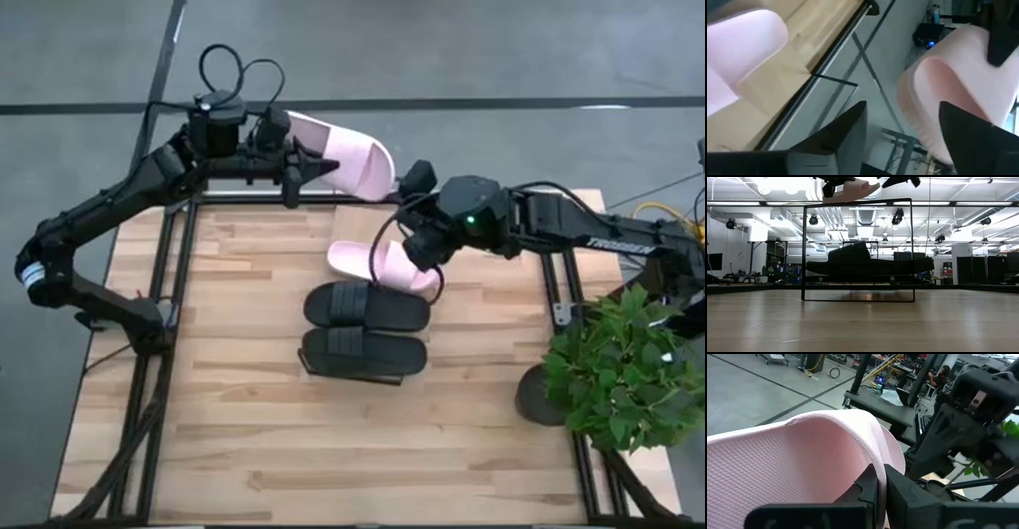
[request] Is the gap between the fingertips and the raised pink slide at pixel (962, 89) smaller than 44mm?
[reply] No.
